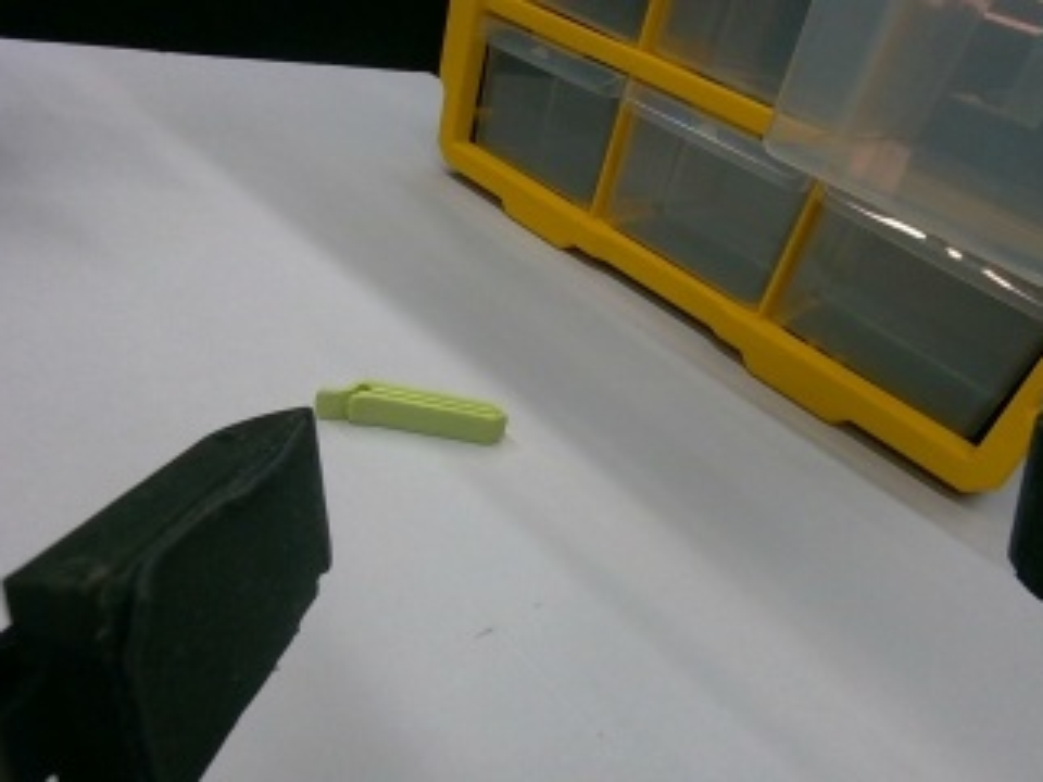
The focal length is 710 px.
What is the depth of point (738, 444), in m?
0.312
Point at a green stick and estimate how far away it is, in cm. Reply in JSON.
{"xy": [412, 412], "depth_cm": 25.4}
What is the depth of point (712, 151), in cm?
35.5
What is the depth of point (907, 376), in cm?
33.2
